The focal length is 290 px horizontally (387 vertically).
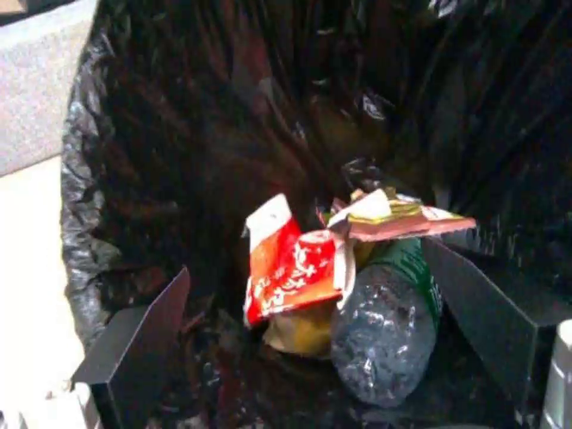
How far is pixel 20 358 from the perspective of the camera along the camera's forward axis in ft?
1.268

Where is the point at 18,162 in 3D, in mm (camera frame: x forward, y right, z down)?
(555, -511, -67)

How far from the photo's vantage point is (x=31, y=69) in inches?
19.33

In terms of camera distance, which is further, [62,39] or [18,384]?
[62,39]

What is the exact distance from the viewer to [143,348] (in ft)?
0.318

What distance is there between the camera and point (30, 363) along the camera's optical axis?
38.2cm

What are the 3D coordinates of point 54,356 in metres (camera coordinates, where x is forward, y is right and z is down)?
(0.384, -0.306, 0.146)

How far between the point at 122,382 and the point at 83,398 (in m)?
0.011

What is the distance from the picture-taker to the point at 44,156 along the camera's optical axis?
56.9cm

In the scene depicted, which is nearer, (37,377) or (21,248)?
(37,377)

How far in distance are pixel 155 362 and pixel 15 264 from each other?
533 mm

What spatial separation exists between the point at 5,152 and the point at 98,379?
0.663m

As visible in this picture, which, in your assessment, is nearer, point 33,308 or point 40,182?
point 33,308

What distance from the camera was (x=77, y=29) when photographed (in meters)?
0.500

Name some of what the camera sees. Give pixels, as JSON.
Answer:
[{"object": "brown-gold wrapper", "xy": [399, 217]}, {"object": "carton", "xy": [286, 268]}, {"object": "clear bottle", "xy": [381, 327]}, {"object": "bin", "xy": [179, 120]}]

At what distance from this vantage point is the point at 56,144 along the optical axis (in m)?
0.566

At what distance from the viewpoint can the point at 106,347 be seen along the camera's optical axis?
89 millimetres

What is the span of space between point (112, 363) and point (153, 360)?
0.068ft
